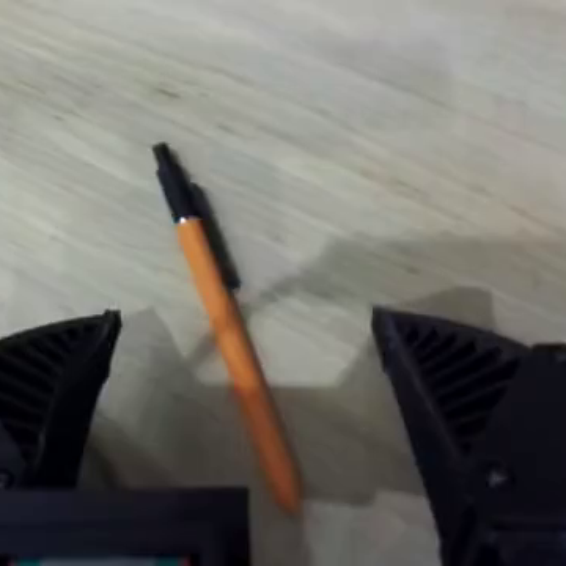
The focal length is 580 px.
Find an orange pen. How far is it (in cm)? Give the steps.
Position in the image: (236, 348)
Opposite edges: (163, 144), (293, 513)
Size in pixels = sqrt((293 - 163)**2 + (513 - 144)**2) = 391 px
Physical size ~ 14.7 cm
Depth = focal length * physical size / size in pixels = 580 * 14.7 / 391 = 21.8 cm
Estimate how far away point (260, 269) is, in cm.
22.0
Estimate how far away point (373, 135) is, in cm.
21.3
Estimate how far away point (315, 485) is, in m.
0.210
